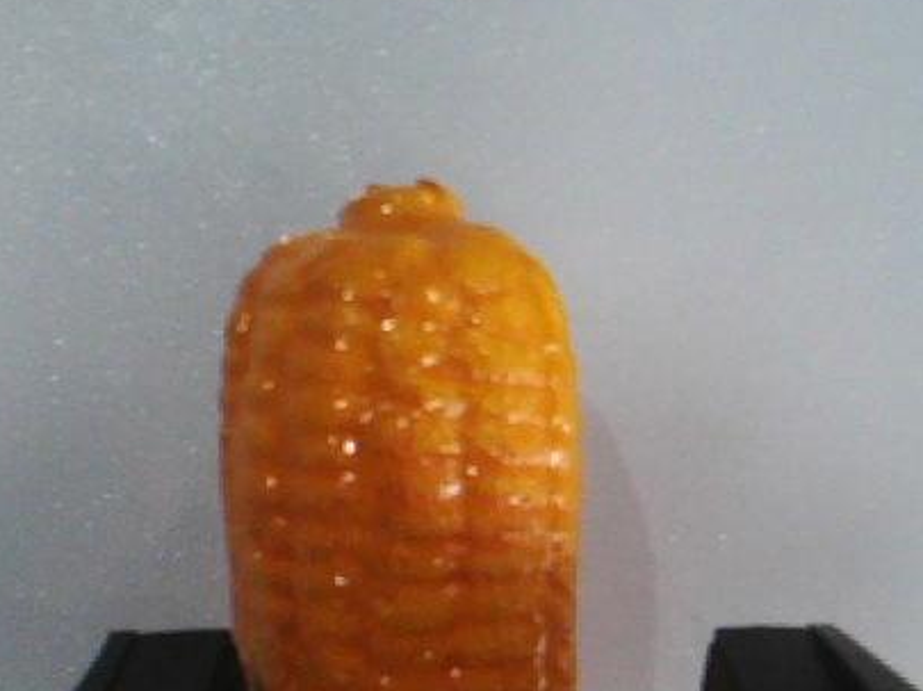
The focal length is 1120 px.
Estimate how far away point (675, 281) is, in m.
0.164
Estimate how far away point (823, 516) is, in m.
0.161
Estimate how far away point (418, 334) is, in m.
0.109
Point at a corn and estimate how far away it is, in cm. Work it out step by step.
Location: (399, 427)
Edge pixels: (233, 583), (575, 583)
Apparent size = 575 - 233 = 342 px
Real size ≈ 3.5 cm
Distance = focal length · real size / apparent size = 1120 · 3.5 / 342 = 11.5 cm
